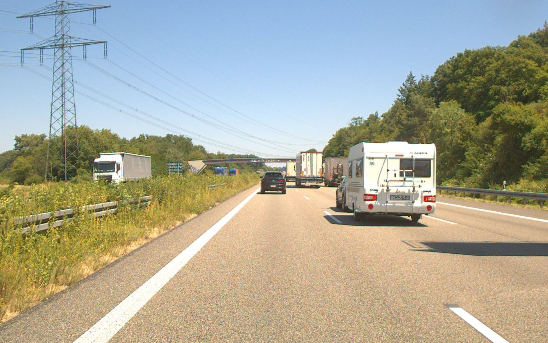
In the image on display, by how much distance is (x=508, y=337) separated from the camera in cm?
537

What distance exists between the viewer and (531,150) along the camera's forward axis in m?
41.0

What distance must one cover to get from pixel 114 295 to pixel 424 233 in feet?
32.3

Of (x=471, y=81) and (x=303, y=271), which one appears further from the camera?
(x=471, y=81)

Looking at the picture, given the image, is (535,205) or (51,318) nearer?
(51,318)

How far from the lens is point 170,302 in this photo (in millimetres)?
6854

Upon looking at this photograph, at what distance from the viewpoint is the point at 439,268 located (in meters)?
9.44

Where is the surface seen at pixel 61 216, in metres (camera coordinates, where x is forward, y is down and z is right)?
(11.36, 0.84, -4.20)

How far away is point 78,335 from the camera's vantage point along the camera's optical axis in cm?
539

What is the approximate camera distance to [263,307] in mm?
6603

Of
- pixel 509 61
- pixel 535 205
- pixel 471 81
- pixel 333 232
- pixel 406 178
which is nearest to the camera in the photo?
pixel 333 232

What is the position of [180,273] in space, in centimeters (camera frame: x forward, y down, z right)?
(885, 150, -144)

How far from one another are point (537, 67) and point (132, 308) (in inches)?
2438

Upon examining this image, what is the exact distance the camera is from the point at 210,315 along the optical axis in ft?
20.4

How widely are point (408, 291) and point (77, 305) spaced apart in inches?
163

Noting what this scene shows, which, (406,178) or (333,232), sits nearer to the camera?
(333,232)

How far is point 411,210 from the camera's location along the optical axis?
16.3 m

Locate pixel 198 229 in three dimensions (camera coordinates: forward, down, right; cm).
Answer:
(1579, 151, -209)

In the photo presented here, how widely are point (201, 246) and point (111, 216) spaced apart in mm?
3572

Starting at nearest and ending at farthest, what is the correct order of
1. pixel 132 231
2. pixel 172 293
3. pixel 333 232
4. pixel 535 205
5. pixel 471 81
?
pixel 172 293 < pixel 132 231 < pixel 333 232 < pixel 535 205 < pixel 471 81

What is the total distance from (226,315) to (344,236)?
832 centimetres

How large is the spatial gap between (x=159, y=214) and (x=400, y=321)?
36.6ft

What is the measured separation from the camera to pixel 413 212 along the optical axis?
16.2 m
